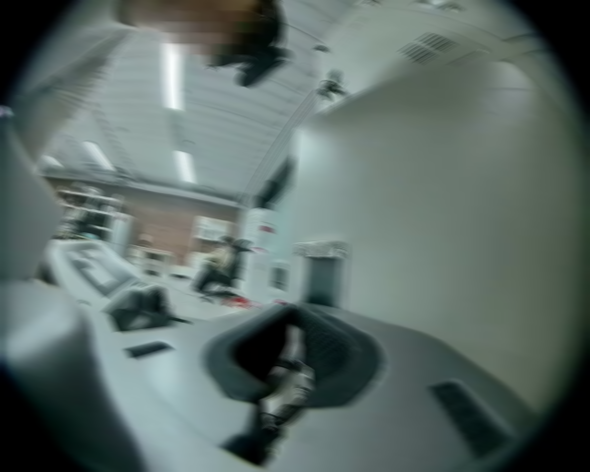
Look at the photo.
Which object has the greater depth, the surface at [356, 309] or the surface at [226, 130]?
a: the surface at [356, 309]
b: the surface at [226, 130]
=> b
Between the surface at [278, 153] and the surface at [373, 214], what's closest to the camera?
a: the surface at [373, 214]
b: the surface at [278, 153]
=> a
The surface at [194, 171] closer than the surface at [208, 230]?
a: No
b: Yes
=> b
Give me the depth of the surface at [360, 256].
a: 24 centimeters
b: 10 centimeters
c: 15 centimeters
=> b
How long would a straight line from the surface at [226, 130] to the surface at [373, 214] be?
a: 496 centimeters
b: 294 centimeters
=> b
